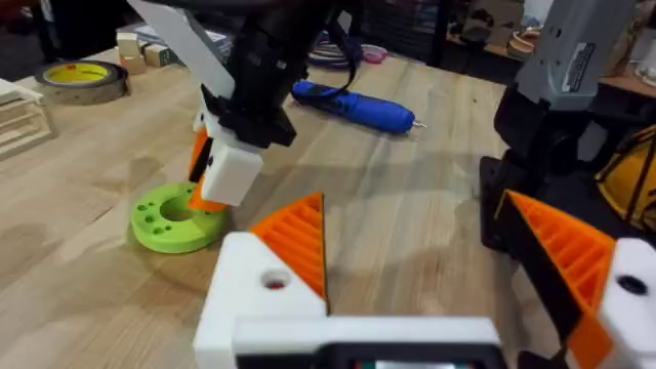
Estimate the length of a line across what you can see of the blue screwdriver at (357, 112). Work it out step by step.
True size ≈ 4.1 cm
Edges: (355, 122), (362, 96)
Apparent size = √((362 − 355)² + (122 − 96)²) = 27 px
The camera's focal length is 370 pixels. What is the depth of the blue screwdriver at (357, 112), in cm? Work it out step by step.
Distance = focal length × true size / apparent size = 370 × 4.1 / 27 = 56.2 cm
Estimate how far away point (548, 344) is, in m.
0.33
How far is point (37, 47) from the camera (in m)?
2.64
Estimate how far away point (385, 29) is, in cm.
159.7
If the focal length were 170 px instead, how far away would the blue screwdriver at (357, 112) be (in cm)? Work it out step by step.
Distance = focal length × true size / apparent size = 170 × 4.1 / 27 = 25.8 cm
